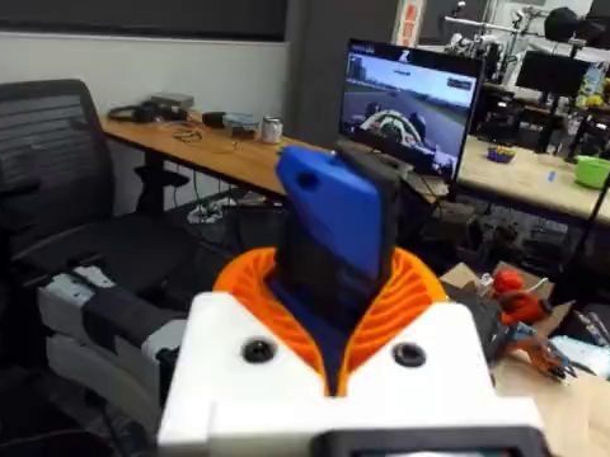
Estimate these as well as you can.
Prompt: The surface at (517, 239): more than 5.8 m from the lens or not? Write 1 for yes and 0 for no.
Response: 0

